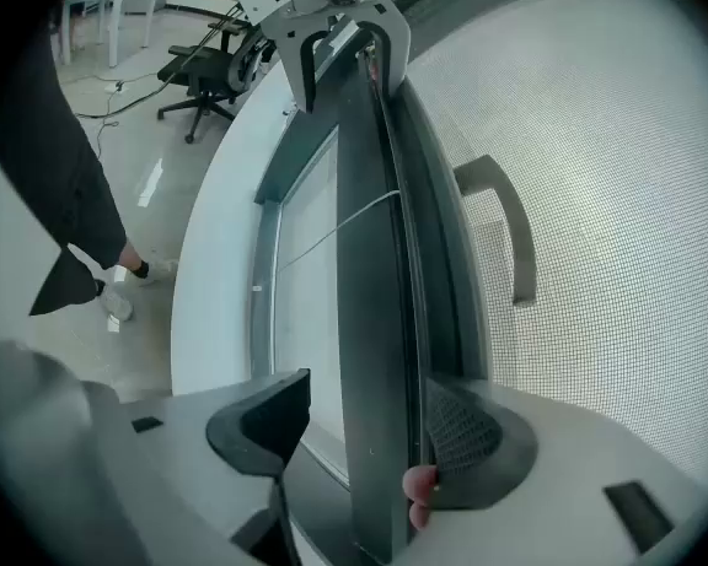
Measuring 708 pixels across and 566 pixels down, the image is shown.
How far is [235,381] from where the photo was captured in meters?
0.593

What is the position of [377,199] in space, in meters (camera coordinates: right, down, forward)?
(0.017, -0.061, 0.126)

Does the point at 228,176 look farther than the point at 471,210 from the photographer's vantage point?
Yes

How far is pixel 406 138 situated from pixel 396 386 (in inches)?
7.18

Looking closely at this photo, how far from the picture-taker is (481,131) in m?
0.138

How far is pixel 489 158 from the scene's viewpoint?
11.6 cm

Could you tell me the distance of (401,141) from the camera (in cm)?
12.5

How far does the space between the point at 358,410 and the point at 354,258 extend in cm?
11.9

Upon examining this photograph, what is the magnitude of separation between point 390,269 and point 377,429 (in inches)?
4.44

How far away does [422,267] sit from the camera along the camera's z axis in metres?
0.106

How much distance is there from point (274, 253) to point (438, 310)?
75.3 cm

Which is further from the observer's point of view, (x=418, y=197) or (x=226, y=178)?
(x=226, y=178)

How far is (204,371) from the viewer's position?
534 mm

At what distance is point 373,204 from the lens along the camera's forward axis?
130 millimetres

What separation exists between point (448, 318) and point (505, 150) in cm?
17.6

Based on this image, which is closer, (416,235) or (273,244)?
(416,235)

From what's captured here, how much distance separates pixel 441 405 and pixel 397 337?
46 mm

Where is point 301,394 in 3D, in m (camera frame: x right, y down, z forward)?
(-0.026, 0.055, 0.082)

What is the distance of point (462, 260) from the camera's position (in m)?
0.095

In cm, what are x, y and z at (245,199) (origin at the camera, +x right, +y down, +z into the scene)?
(-47.8, -36.4, 71.0)

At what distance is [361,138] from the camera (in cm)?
14.7
